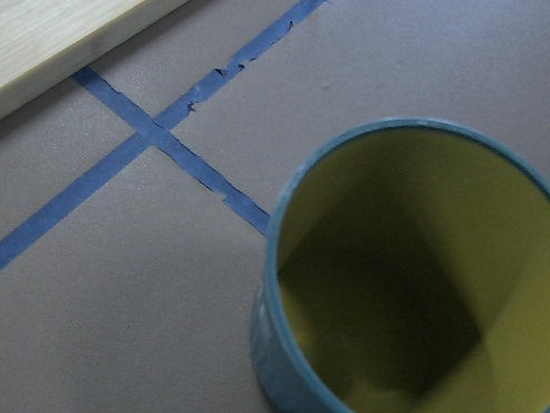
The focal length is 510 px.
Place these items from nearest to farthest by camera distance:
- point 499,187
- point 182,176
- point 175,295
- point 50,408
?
point 499,187 < point 50,408 < point 175,295 < point 182,176

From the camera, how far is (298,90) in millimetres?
256

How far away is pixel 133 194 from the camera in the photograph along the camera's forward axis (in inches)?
8.73

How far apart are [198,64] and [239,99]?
2.8 cm

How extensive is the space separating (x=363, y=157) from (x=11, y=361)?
145mm

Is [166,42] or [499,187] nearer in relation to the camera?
[499,187]

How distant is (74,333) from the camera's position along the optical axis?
0.640ft

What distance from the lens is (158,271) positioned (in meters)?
0.209

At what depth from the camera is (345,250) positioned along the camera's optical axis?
0.706 feet

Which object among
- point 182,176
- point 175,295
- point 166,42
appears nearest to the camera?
point 175,295

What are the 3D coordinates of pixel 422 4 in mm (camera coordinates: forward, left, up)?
(293, -85, 116)

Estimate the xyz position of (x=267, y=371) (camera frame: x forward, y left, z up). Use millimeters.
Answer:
(165, 2, -53)

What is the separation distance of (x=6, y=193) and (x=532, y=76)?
27.0 cm

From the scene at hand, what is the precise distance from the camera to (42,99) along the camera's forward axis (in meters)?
0.236

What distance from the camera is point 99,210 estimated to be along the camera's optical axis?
0.217m

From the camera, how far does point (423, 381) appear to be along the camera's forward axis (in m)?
0.200

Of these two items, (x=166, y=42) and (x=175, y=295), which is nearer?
(x=175, y=295)

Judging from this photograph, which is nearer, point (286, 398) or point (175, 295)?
point (286, 398)

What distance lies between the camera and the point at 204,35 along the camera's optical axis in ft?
0.863

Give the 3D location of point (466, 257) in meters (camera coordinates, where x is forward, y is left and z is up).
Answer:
(0.172, -0.065, -0.017)

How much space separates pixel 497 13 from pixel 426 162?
0.199m

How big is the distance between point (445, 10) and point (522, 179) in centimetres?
19.0

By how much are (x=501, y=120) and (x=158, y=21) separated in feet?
0.603
